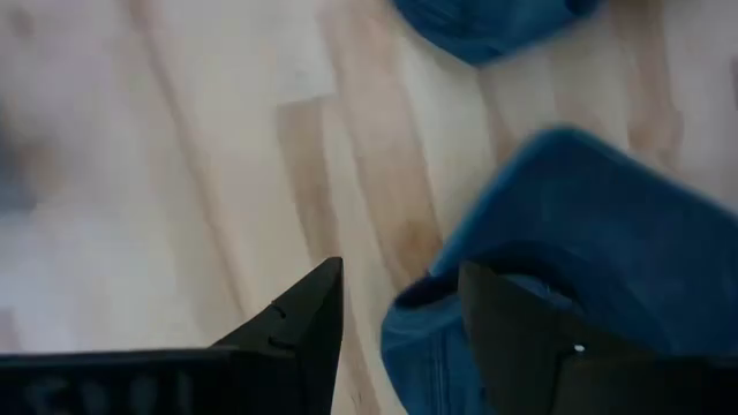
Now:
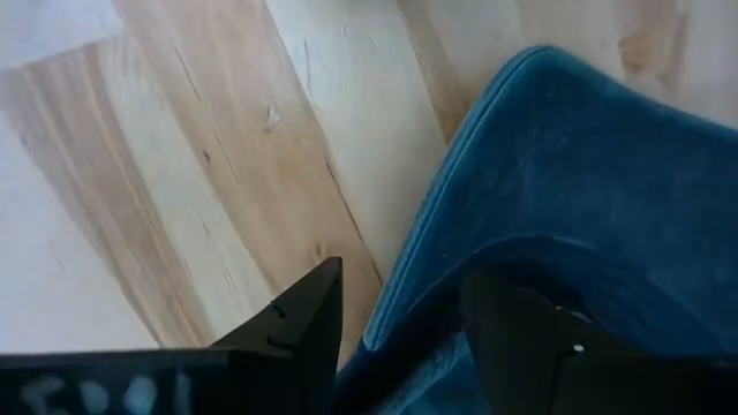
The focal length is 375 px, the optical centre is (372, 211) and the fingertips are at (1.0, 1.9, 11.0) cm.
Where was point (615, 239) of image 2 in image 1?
[603, 255]
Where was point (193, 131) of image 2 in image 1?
[357, 149]
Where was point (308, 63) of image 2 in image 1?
[424, 119]
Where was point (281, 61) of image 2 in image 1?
[410, 117]
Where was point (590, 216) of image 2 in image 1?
[586, 236]
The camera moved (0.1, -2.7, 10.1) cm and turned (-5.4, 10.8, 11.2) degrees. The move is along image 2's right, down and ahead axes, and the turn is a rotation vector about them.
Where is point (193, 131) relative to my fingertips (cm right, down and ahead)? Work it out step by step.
Match in image 1: (357, 149)
Lens distortion: small
Corrected for the turn = (357, 149) rotated by (5.4, -10.8, -11.2) degrees = (268, 121)
Shift in x = 268 - 193 = 75 px
Pixels from centre = 268 - 372 = -104 px
Depth = (focal length * move right - pixels from centre * move ahead) / shift = (375 * 0.1 - (-104) * 10.1) / 75 = (37.5 - (-1050.4)) / 75 = 1087.9 / 75 = 14.5 cm
Right of the camera = (x - centre x) * depth / focal length = (193 - 372) * 14.5 / 375 = -6.9 cm
Down from the camera = (y - centre y) * depth / focal length = (131 - 211) * 14.5 / 375 = -3.1 cm
From the fingertips = (right, down, depth) - fingertips = (-6.9, -3.1, 14.5) - (1.0, 1.9, 11.0) = (-7.9, -5.0, 3.5) cm
Between the fingers? no
